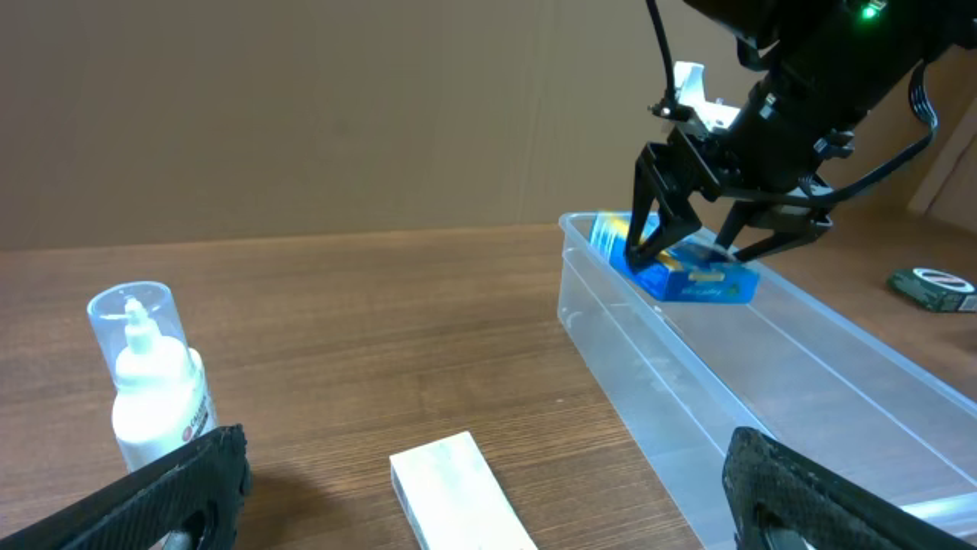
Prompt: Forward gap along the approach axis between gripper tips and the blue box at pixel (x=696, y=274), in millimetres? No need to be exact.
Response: 244 mm

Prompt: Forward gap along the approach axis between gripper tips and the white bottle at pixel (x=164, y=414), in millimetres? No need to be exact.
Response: 90 mm

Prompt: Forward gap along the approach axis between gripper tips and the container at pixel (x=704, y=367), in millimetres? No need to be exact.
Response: 146 mm

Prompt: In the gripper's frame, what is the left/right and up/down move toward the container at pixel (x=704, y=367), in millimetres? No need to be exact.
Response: Right by 116 mm / down by 88 mm

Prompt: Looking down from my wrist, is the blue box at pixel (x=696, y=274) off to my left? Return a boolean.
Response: False

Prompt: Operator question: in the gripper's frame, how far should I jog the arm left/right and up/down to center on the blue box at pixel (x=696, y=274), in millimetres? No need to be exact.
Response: Right by 146 mm / down by 80 mm

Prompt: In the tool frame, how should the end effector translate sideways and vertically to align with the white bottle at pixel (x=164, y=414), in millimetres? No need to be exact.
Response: Left by 137 mm / down by 72 mm

